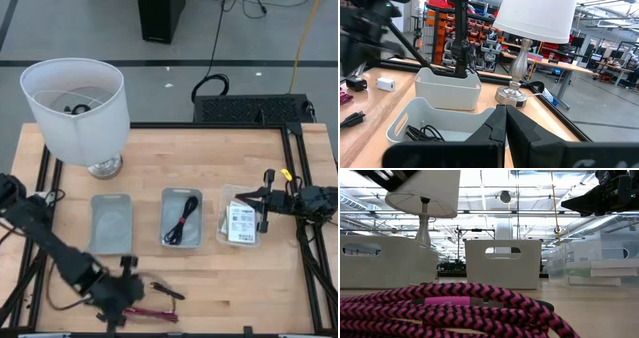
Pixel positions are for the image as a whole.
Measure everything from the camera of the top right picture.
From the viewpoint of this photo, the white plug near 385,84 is forty-seven centimetres away.
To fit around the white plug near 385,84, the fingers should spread four centimetres.
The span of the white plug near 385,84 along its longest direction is five centimetres.
